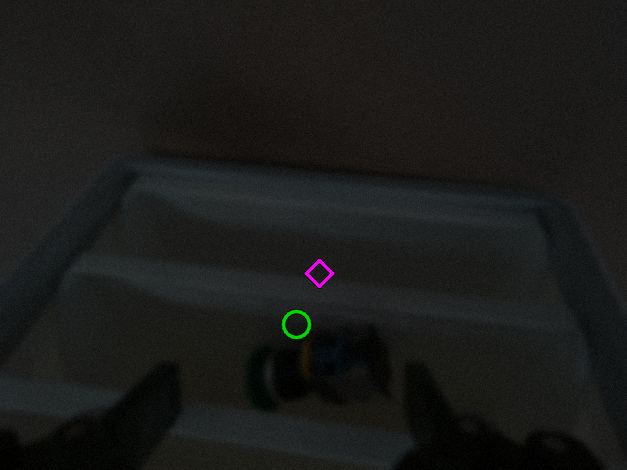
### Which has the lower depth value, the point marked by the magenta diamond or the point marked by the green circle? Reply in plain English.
Between the point marked by the green circle and the point marked by the magenta diamond, the nearer to the camera turns out to be the point marked by the green circle.

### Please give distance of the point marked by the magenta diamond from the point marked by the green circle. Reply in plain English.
The point marked by the green circle lies at a distance from the point marked by the magenta diamond of about 2.6 in.

